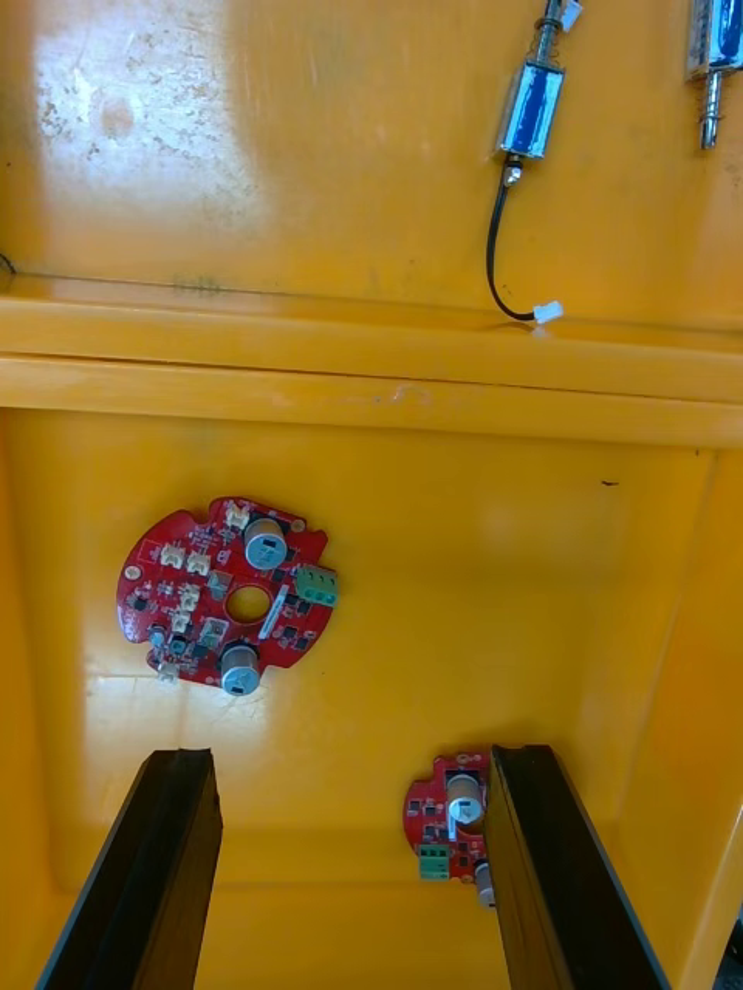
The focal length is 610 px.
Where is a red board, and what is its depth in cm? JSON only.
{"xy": [424, 815], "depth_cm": 31.5}
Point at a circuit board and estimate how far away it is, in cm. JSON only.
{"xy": [178, 585], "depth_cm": 25.2}
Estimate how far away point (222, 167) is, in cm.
21.8
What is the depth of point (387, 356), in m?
0.180
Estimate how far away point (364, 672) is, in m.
0.289
